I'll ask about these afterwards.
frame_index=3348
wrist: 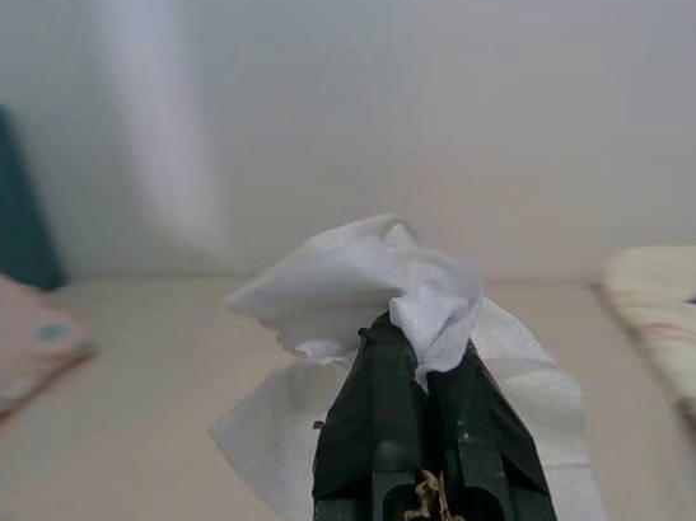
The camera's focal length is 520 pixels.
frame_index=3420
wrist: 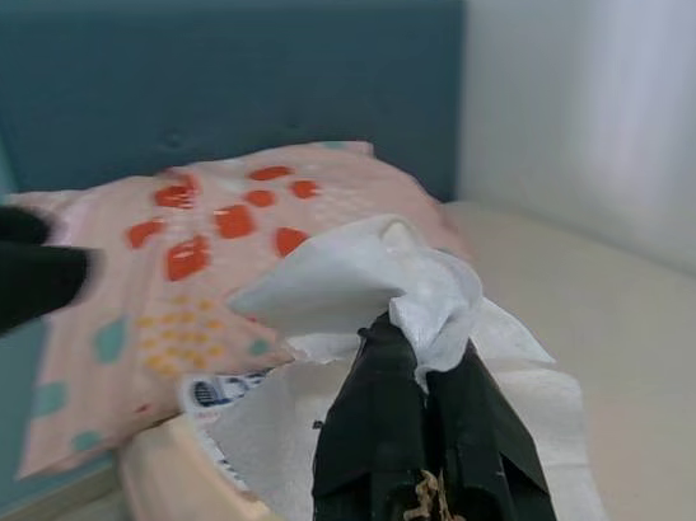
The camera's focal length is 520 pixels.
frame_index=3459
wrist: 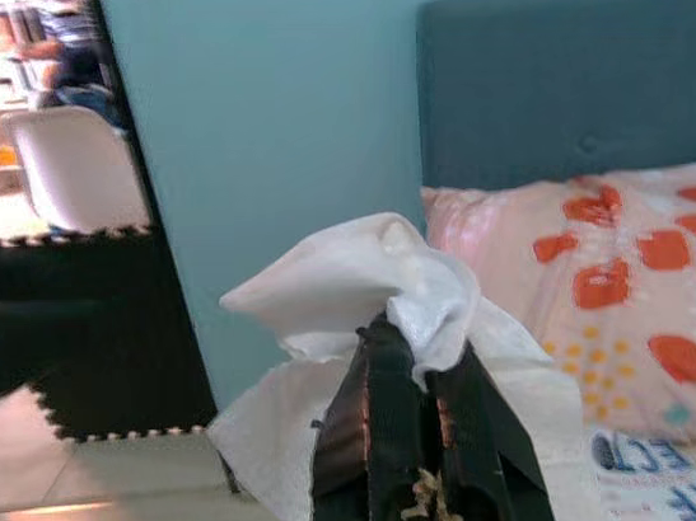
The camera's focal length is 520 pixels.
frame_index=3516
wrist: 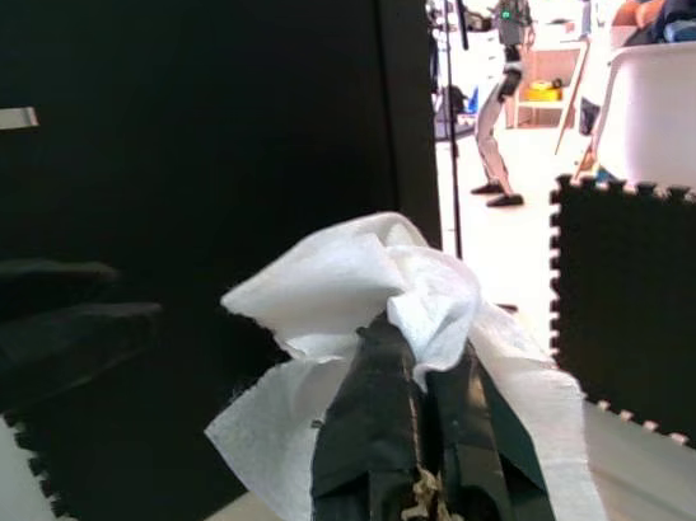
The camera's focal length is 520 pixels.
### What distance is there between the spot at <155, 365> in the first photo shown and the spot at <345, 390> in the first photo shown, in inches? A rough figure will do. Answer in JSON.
{"answer_in": 34}

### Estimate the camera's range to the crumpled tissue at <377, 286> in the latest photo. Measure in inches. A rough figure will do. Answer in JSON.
{"answer_in": 4}

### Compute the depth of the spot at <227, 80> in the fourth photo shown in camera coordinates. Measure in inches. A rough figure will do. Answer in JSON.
{"answer_in": 34}

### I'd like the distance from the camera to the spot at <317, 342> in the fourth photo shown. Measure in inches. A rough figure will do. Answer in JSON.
{"answer_in": 4}

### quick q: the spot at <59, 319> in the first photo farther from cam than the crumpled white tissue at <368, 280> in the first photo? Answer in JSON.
{"answer": true}

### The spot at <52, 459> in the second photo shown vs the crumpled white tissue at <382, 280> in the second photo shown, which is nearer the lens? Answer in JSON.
{"answer": "crumpled white tissue at <382, 280> in the second photo shown"}

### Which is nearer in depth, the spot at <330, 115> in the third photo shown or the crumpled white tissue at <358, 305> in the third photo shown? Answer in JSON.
{"answer": "crumpled white tissue at <358, 305> in the third photo shown"}

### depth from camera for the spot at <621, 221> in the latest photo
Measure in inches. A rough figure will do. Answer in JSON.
{"answer_in": 37}

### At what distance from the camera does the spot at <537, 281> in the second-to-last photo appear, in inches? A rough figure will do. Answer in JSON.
{"answer_in": 23}

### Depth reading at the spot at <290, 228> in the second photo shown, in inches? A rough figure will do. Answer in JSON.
{"answer_in": 29}

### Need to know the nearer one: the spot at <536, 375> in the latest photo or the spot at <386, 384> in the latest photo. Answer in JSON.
{"answer": "spot at <386, 384> in the latest photo"}

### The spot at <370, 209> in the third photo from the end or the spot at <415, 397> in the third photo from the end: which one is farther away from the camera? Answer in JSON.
{"answer": "spot at <370, 209> in the third photo from the end"}

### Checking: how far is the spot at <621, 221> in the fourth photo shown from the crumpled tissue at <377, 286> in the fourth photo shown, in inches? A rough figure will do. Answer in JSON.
{"answer_in": 38}

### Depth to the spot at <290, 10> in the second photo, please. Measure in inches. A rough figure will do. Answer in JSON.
{"answer_in": 34}

